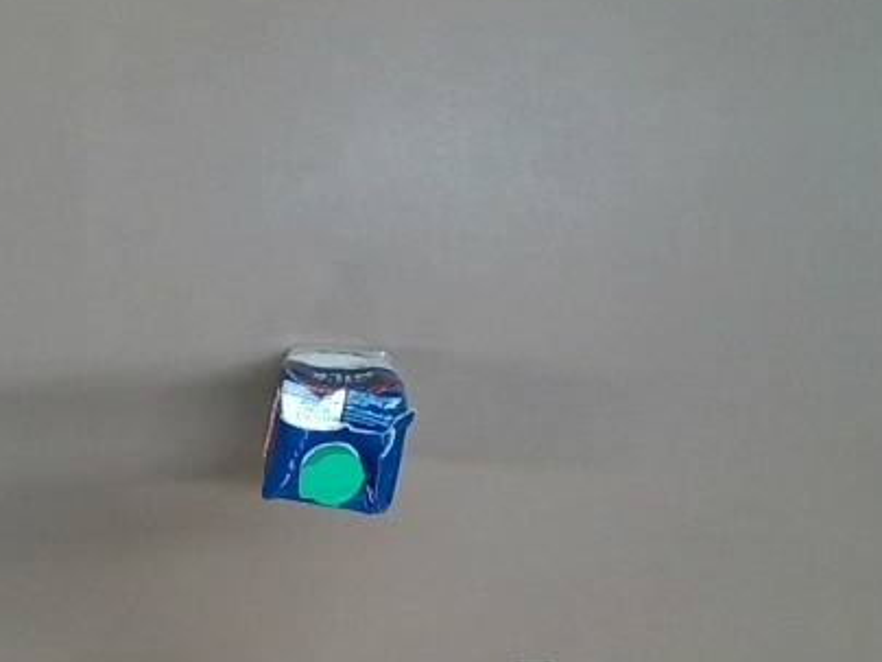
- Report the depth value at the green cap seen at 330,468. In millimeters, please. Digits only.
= 432
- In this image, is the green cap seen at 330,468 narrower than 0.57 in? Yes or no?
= No
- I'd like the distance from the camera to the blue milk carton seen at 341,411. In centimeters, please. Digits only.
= 43.1
